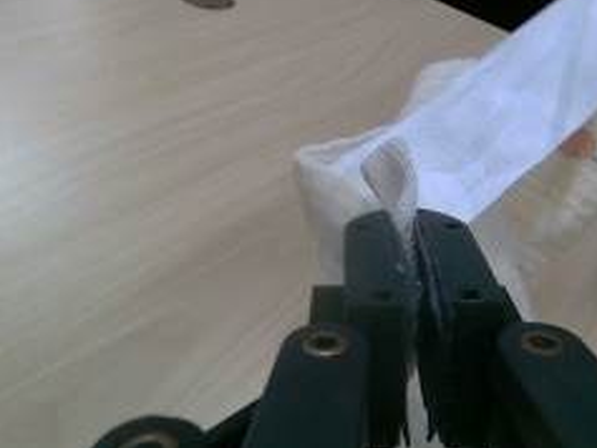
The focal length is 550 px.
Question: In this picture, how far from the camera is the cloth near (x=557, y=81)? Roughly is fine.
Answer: about 6 inches

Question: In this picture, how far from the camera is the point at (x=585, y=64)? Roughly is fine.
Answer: about 6 inches

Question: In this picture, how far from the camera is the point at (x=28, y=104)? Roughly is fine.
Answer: about 13 inches

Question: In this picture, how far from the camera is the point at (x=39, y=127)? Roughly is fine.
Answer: about 13 inches

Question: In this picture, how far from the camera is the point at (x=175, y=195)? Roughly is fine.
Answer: about 12 inches

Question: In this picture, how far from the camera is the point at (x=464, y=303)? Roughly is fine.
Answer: about 3 inches

